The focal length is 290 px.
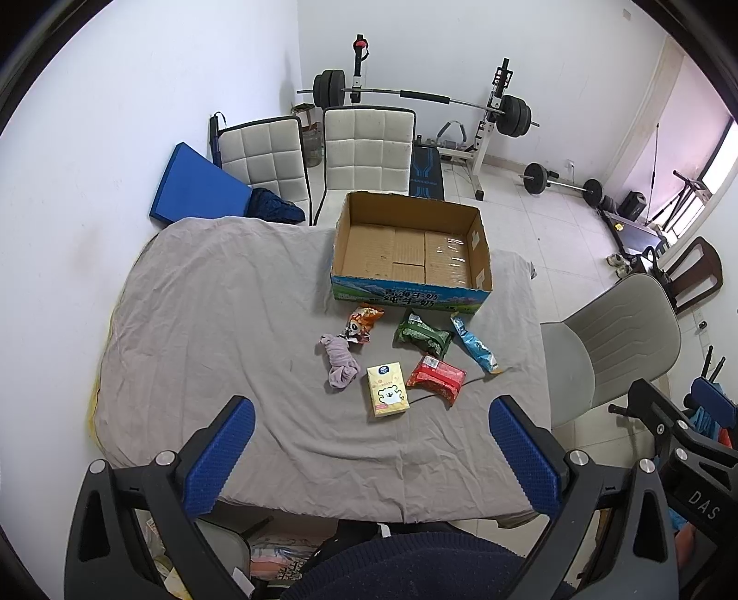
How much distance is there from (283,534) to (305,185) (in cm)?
150.0

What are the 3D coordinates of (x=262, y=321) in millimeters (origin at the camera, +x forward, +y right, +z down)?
(581, -228, 46)

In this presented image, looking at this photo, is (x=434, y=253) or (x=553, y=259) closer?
(x=434, y=253)

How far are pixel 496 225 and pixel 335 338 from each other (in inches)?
65.06

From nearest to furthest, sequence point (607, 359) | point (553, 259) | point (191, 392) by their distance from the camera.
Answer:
point (191, 392) → point (607, 359) → point (553, 259)

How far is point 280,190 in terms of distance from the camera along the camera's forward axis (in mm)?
1152

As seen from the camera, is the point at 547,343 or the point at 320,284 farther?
the point at 547,343

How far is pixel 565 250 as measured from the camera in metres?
1.716

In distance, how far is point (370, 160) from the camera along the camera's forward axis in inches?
45.15

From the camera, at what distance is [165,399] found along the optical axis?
0.463 meters

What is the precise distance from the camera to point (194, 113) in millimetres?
727

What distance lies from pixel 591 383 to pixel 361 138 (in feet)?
4.385

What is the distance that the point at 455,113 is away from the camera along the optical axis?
176.1 centimetres

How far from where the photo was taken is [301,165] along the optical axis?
1079mm

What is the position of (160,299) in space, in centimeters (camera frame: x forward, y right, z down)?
(58.0, -52.5, -0.7)

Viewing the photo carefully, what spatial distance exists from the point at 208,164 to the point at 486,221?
1.675 metres

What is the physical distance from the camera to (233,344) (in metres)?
0.550

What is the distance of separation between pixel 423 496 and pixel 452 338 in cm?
32.3

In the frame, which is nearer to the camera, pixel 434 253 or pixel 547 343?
pixel 434 253

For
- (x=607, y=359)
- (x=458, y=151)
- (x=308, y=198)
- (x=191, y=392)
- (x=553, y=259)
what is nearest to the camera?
(x=191, y=392)

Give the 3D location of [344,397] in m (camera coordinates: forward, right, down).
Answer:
(0.510, -0.047, 0.182)

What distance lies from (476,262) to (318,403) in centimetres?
47.1

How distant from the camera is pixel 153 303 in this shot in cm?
57.3
